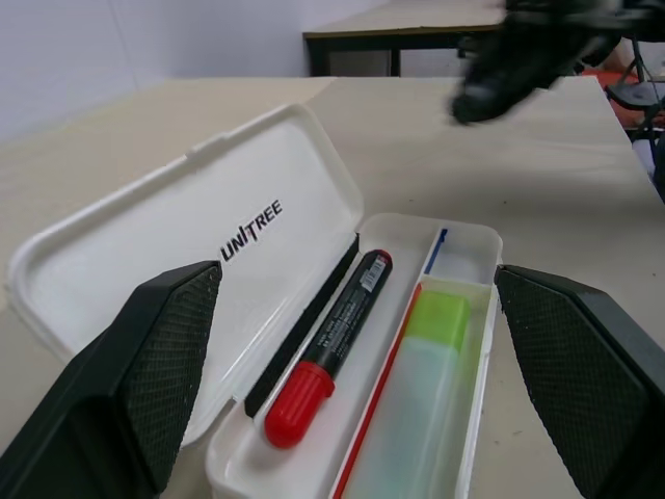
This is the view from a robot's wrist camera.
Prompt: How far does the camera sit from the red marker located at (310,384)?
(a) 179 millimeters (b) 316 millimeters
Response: a

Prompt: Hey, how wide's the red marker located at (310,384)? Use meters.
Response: 0.018 meters

